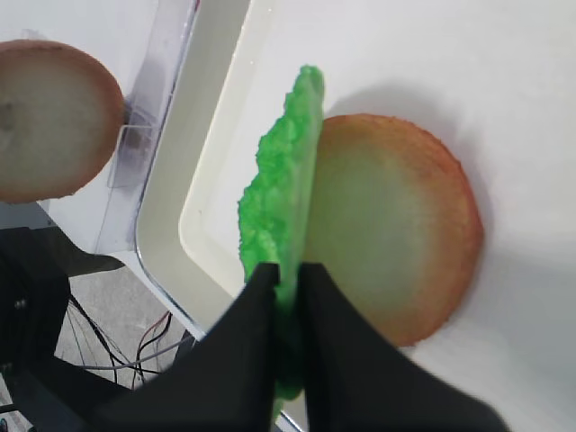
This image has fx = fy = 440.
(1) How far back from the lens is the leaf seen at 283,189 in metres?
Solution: 0.113
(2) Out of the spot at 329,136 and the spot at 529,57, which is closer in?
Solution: spot at 529,57
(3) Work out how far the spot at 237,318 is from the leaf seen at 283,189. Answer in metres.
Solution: 0.038
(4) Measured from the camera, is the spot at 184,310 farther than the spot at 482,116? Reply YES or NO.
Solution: YES
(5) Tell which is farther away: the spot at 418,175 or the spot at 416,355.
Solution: spot at 416,355
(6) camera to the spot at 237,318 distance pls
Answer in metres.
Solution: 0.088
